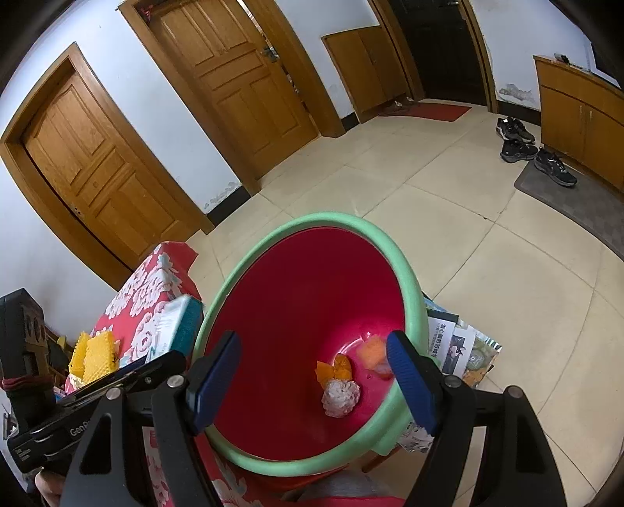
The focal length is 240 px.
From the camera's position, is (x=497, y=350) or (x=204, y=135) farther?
(x=204, y=135)

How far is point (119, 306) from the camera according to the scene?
1.154ft

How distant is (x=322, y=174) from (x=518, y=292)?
50.75 inches

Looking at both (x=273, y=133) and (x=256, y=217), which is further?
(x=273, y=133)

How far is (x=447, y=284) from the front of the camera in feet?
2.234

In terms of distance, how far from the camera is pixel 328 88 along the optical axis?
1.519 meters

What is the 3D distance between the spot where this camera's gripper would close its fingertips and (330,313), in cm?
24.5

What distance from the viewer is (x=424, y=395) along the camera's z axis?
0.070 metres

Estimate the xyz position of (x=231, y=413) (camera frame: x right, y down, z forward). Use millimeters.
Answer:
(-90, 157, 220)

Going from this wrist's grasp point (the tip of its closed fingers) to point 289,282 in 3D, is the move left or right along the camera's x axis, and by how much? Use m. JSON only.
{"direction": "left", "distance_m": 0.032}

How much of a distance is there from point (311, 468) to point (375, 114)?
2.390 meters

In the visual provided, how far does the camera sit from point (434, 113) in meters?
1.453

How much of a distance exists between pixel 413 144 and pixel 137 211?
206.4 centimetres

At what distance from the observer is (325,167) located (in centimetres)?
150.6

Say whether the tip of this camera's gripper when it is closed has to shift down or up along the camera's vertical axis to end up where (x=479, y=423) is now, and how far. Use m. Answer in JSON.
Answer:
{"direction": "down", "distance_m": 0.019}

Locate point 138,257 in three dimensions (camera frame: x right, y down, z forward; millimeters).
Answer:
(-1519, -120, 1677)

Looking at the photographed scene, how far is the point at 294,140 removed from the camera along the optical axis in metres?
1.905

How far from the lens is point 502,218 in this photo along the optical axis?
700 millimetres

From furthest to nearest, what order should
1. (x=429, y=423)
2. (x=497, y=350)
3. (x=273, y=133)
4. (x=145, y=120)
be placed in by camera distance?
(x=273, y=133), (x=145, y=120), (x=497, y=350), (x=429, y=423)

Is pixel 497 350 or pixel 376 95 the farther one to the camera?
pixel 376 95

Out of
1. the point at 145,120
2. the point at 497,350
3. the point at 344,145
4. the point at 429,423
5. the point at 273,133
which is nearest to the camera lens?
the point at 429,423

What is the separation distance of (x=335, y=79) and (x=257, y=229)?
4.692ft

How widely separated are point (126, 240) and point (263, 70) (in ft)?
5.937

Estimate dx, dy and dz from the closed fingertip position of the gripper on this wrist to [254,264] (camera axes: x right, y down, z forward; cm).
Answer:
(-7.3, -4.5, 16.0)

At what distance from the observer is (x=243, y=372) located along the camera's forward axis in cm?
28.6

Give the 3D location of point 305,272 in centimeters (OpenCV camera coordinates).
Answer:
(-0.9, 0.2, 30.3)

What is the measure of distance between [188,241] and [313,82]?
5.394ft
